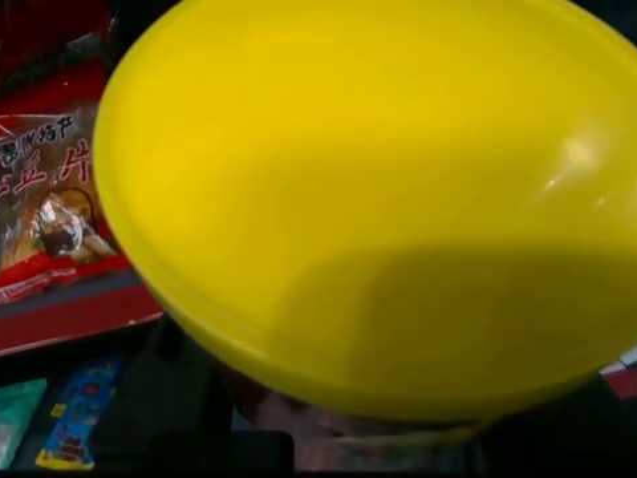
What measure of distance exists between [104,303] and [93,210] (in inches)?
3.77

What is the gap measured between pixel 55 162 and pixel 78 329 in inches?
7.16

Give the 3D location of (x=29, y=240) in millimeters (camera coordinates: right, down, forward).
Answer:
(-301, 2, 445)

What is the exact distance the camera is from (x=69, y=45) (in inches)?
21.02

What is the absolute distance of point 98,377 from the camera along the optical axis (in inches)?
33.24

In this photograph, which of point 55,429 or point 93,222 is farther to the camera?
point 55,429

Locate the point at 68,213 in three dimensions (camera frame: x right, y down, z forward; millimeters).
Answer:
(-256, -26, 438)

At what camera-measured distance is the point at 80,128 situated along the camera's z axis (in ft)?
1.556

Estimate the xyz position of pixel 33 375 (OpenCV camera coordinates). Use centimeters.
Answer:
(-59.9, 28.7, 89.0)

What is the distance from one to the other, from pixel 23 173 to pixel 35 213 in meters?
0.055

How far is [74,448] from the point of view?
0.767 meters

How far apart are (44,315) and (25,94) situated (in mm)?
266

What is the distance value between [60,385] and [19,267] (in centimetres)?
54.0

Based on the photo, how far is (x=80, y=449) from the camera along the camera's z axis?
2.487 feet

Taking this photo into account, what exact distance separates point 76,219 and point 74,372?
58.6 centimetres

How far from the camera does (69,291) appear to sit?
1.430ft

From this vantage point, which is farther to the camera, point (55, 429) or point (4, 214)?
point (55, 429)

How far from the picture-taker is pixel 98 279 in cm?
43.2

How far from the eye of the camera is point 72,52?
534mm

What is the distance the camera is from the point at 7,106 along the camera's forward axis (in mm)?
501
